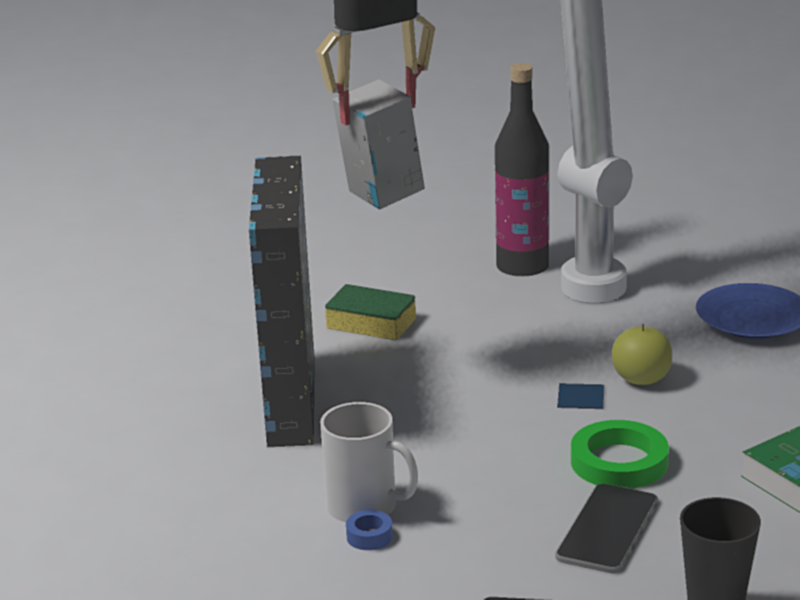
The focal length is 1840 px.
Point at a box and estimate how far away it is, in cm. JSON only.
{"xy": [282, 300], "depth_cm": 213.1}
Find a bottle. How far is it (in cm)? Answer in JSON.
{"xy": [522, 184], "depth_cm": 253.7}
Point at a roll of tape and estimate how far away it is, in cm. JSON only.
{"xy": [619, 470], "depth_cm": 210.7}
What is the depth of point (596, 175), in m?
2.432
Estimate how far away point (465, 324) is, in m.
2.483
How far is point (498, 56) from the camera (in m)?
3.403
